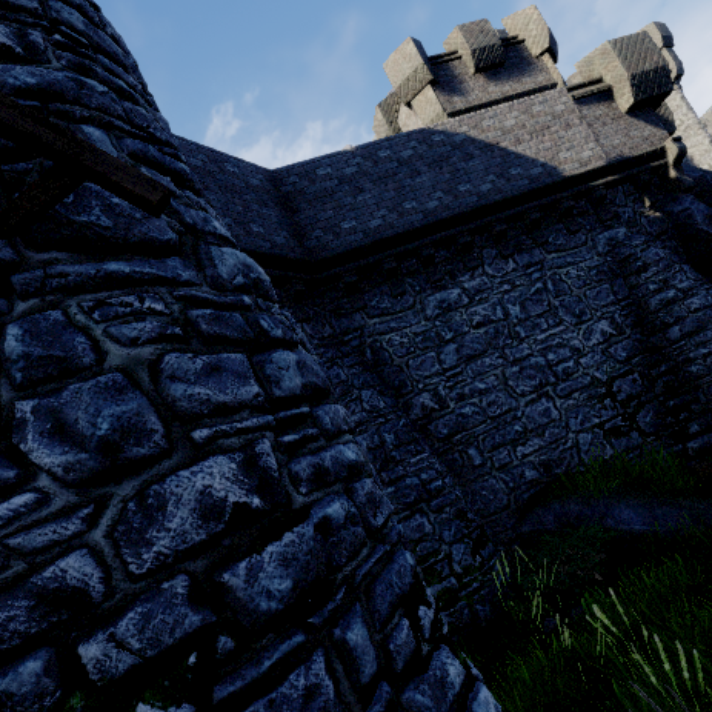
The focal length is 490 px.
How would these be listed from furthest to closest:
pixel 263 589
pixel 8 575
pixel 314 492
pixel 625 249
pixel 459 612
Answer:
pixel 625 249 > pixel 459 612 > pixel 314 492 > pixel 263 589 > pixel 8 575

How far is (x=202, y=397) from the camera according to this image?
2894 millimetres

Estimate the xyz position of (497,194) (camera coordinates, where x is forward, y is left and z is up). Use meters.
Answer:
(12.26, -3.49, 3.94)

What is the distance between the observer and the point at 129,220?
3642 mm

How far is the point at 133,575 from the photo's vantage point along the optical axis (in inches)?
93.2

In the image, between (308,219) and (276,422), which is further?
(308,219)

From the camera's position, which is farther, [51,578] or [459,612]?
[459,612]

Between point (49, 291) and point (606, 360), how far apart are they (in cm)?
1172

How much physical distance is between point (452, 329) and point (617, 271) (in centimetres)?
473

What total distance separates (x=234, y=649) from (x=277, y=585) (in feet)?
1.17

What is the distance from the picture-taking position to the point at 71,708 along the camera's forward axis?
210cm

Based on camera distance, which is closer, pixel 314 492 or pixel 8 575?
pixel 8 575

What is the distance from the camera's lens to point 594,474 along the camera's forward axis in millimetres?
9525

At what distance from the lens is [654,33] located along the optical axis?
33.5 metres

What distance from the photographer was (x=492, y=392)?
441 inches

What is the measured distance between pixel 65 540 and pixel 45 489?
265mm

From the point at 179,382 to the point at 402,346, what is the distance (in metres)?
8.73

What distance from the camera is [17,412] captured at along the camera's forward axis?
104 inches

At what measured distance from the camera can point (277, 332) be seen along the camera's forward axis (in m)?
4.04

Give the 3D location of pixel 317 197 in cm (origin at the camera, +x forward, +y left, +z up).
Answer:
(1177, 89, 367)

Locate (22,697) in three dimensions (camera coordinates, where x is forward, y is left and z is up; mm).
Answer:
(2060, 1423, -1460)

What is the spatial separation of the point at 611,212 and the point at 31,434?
13.8 m

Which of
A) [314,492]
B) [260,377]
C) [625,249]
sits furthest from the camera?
[625,249]
